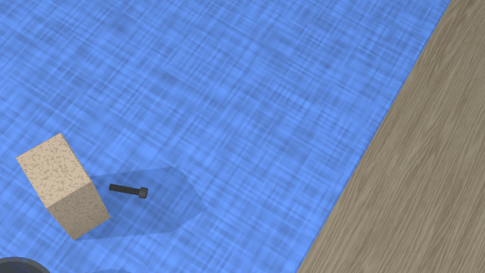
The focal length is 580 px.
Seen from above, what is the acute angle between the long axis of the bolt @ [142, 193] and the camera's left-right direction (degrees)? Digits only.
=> 9
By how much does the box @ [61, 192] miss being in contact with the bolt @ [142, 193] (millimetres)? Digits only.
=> 10
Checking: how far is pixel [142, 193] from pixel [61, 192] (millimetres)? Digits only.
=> 102
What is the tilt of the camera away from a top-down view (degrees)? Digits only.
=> 23
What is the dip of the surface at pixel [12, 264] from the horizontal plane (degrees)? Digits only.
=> 81
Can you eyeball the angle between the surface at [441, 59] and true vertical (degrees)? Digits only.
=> 90
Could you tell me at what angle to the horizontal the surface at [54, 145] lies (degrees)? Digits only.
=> 0
